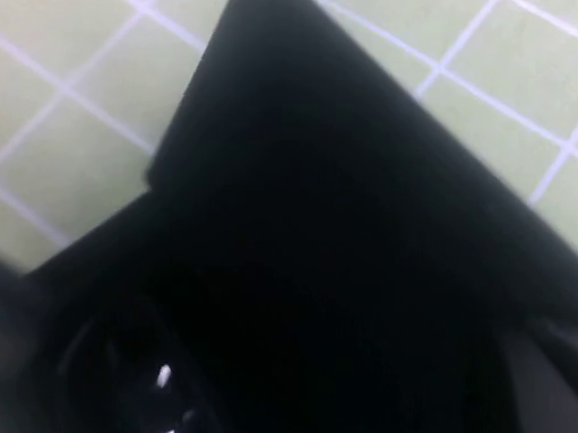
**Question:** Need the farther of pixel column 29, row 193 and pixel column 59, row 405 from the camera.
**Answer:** pixel column 29, row 193

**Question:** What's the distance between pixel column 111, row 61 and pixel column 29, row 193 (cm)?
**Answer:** 5.7 cm

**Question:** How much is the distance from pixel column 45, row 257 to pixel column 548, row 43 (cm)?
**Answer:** 18.0 cm

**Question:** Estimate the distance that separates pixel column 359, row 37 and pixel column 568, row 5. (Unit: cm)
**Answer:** 7.3 cm

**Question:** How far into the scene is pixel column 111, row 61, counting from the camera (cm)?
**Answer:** 24.8 cm

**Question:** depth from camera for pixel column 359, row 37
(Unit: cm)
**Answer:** 24.1 cm

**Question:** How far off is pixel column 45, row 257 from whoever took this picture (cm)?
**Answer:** 21.7 cm

